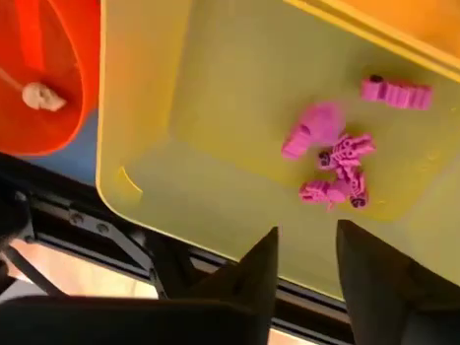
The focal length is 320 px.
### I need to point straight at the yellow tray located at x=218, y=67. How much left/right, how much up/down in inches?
1.6 inches left, 2.1 inches up.

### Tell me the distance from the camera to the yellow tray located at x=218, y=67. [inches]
7.0 inches.

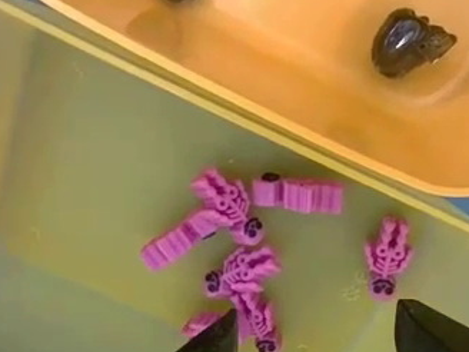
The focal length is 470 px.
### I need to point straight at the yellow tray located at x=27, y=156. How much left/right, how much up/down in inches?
4.2 inches left, 1.0 inches up.

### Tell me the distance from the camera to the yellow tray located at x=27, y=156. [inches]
7.3 inches.

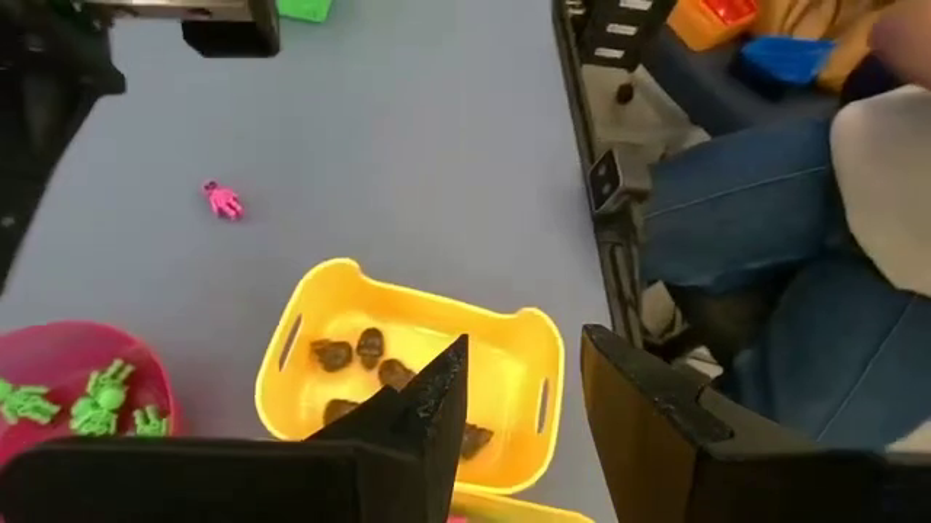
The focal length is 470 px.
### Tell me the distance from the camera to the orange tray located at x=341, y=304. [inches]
11.6 inches.

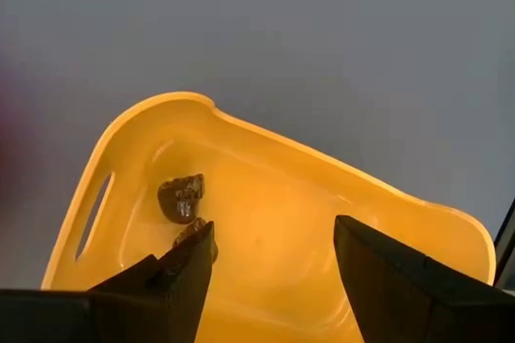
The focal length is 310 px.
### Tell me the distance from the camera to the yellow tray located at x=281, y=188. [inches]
6.4 inches.

